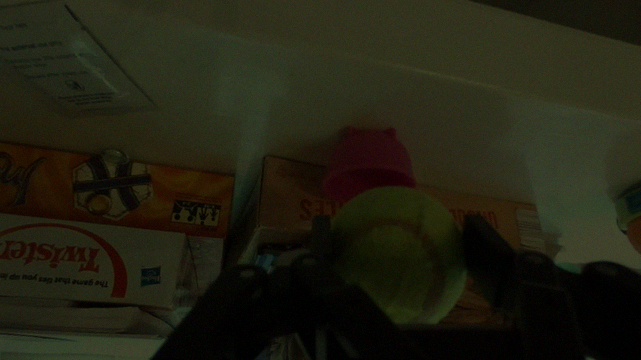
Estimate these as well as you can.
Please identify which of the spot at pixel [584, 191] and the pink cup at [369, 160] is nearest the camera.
The pink cup at [369, 160].

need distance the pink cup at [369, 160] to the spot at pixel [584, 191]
21.4 centimeters.

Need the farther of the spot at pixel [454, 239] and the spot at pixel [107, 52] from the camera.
The spot at pixel [107, 52].

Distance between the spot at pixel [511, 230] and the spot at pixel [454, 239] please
20.7 centimeters.

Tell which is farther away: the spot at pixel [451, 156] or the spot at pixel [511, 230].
The spot at pixel [511, 230].

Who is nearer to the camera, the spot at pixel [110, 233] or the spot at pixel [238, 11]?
The spot at pixel [238, 11].

